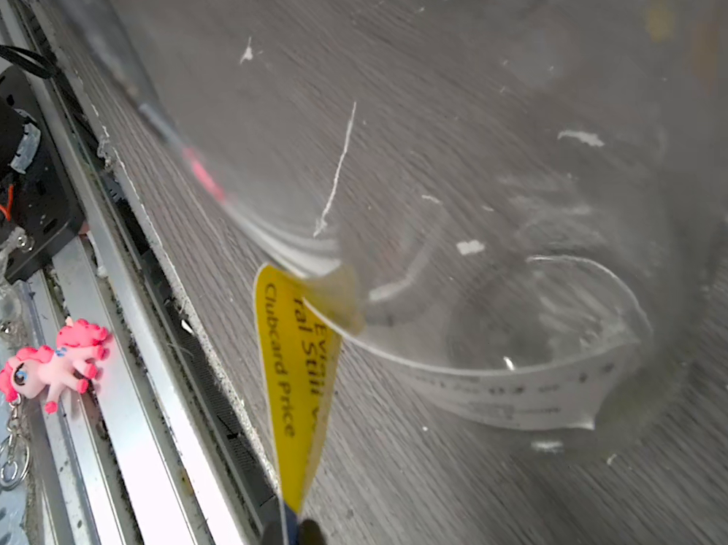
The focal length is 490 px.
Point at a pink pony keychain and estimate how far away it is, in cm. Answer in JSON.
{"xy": [57, 366], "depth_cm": 24.1}
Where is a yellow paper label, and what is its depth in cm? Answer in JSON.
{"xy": [301, 345], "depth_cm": 10.7}
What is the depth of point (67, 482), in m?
0.223
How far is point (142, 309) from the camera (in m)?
0.249
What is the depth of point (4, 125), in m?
0.312
